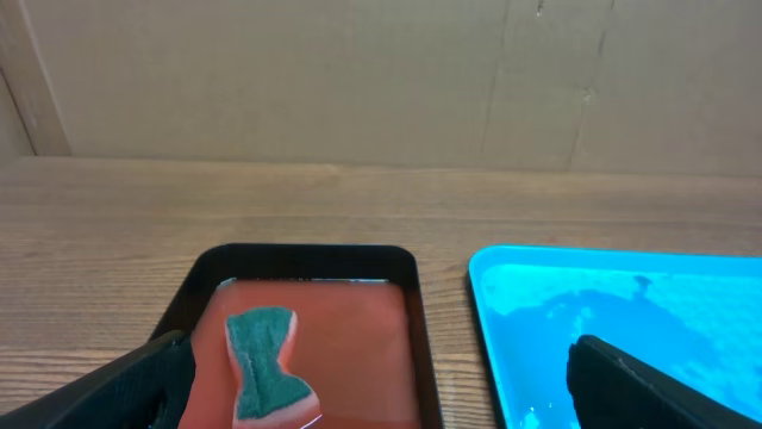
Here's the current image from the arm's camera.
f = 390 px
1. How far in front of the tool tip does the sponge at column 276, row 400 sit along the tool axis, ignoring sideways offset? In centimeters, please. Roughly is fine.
9 centimeters.
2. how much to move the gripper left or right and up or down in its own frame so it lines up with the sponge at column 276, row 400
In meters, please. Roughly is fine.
Left by 0.06 meters, down by 0.13 meters.
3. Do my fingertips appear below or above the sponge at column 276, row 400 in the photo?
Above.
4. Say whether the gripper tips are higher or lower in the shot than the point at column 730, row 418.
Higher.
